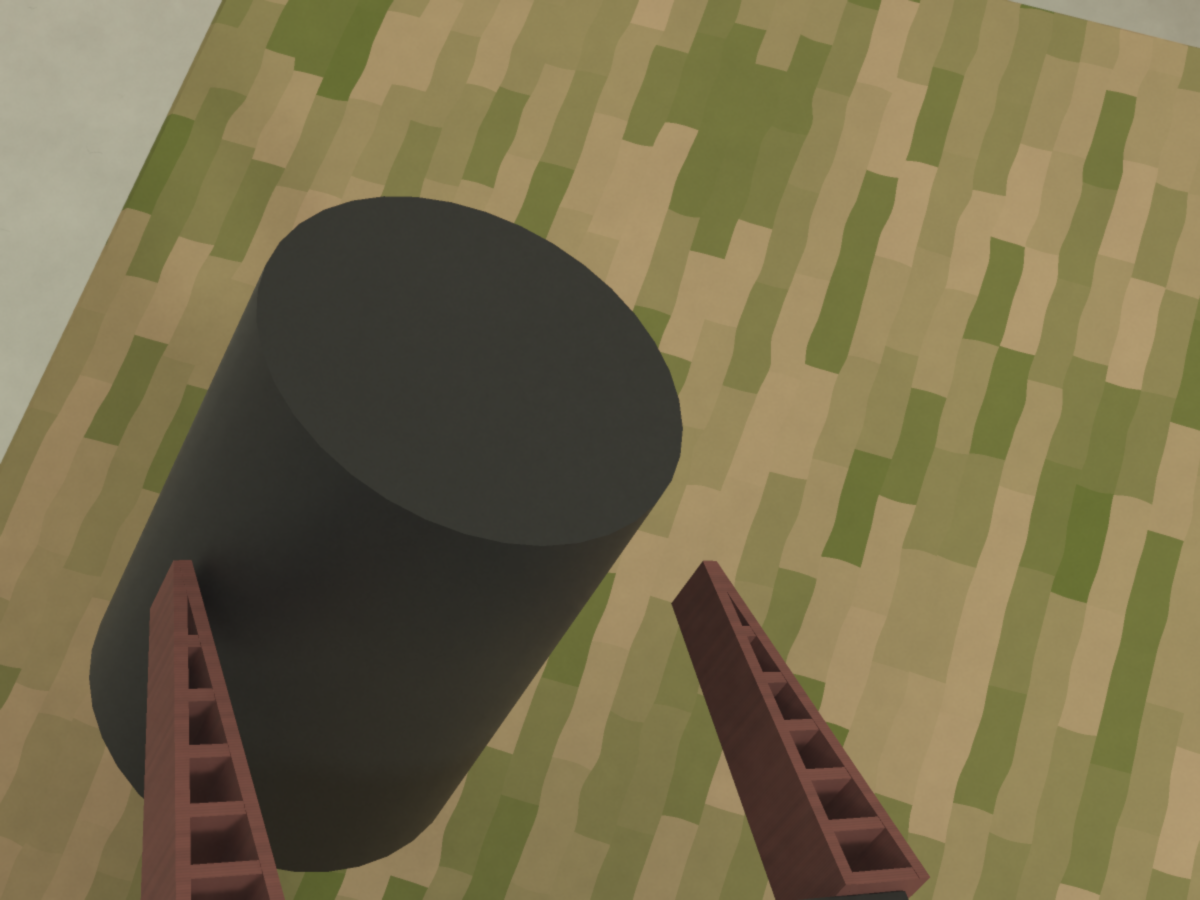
1. How far does the mug at (394, 511) lie from the point of view of this shot? Use millimetres.
357 mm
2. distance from camera to the point at (1077, 351)? Use millimetres.
562 mm
3. the depth at the point at (146, 492)? Use millimetres.
548 mm
